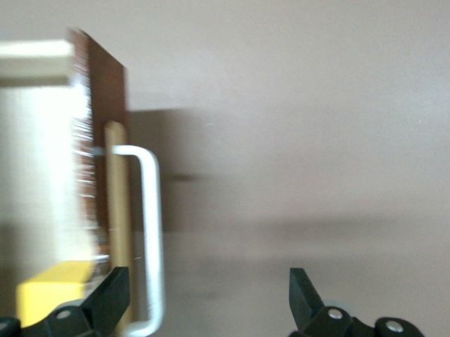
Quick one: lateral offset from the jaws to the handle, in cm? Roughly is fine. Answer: left by 5 cm
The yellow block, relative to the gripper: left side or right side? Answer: left
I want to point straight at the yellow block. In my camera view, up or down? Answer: down
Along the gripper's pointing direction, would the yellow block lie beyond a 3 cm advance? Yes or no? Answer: yes
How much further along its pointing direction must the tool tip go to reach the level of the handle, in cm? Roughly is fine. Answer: 7 cm
